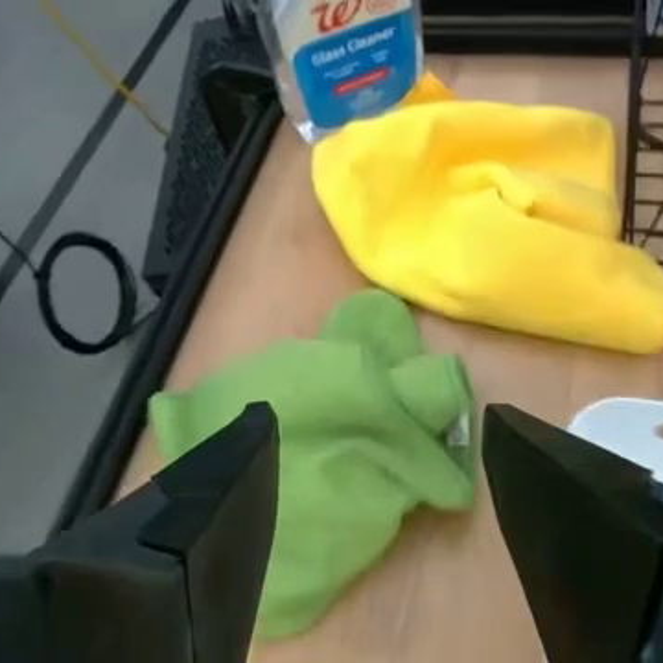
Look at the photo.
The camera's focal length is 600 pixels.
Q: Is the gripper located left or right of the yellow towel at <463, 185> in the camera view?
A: Left
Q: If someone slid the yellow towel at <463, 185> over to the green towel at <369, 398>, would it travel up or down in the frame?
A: Down
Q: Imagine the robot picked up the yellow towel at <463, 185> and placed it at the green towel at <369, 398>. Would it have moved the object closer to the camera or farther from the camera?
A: Closer
